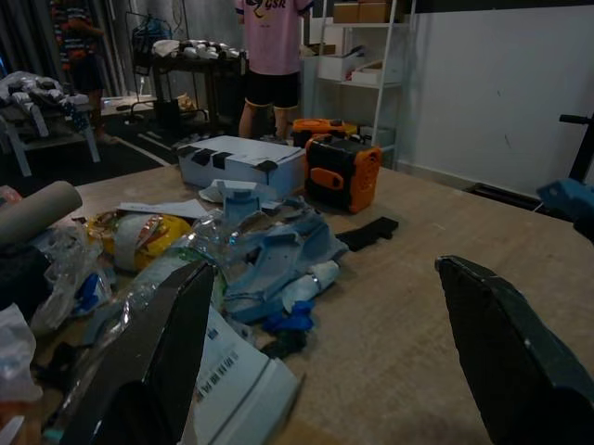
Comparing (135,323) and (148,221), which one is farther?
(148,221)

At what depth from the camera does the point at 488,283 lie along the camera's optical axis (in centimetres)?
8.5

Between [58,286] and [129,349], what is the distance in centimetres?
23.8

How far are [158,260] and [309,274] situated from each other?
0.127m

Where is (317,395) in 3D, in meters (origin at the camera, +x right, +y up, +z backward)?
(0.012, -0.110, -0.237)

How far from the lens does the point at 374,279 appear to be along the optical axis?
35.1 cm

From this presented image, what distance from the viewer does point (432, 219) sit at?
46.0cm

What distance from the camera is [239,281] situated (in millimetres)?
328

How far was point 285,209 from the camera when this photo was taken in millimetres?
477

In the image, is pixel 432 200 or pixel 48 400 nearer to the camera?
pixel 48 400

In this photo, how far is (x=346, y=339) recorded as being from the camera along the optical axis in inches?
11.10

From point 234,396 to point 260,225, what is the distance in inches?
7.68

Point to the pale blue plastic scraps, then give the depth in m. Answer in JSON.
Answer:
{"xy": [277, 256], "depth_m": 0.349}

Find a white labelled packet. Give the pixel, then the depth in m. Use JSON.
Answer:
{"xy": [228, 370], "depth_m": 0.215}

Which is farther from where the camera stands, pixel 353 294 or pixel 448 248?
pixel 448 248

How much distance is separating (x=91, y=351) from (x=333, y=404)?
0.161 m

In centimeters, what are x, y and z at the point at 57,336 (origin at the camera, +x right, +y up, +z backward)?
(-17.5, -8.3, -27.0)

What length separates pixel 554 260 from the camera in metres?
0.374

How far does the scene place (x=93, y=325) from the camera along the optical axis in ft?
0.899
